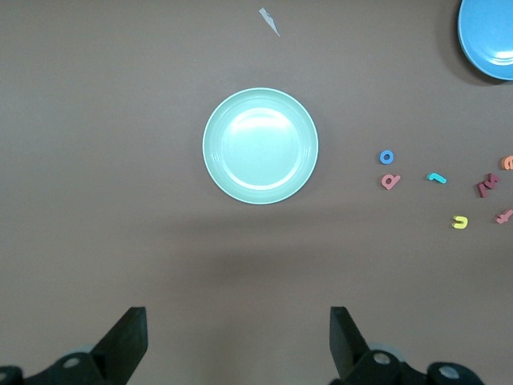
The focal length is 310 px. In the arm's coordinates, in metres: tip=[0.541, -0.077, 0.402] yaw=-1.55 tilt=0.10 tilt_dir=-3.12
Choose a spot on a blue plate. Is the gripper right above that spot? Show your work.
Blue plate: pixel (260, 143)
Where the gripper would land: (253, 190)
Offset right in the picture ≈ 0.016 m
Offset up in the picture ≈ 0.081 m
Picture right, in the arm's axes = (cos(yaw), sin(yaw)) = (cos(-1.55), sin(-1.55)) = (0.021, -1.000)
Picture up, in the arm's axes = (-sin(yaw), cos(yaw)) = (1.000, 0.021)
Move = offset right × picture right + offset up × picture up = 0.016 × (0.021, -1.000) + 0.081 × (1.000, 0.021) = (0.081, -0.014) m
Goal = tip + move = (0.541, -0.077) + (0.081, -0.014) = (0.622, -0.091) m
Distance to move = √(0.081² + (-0.014)²) = 0.082 m
Lined up (within 0.02 m)? 0.082 ≥ 0.02, so no
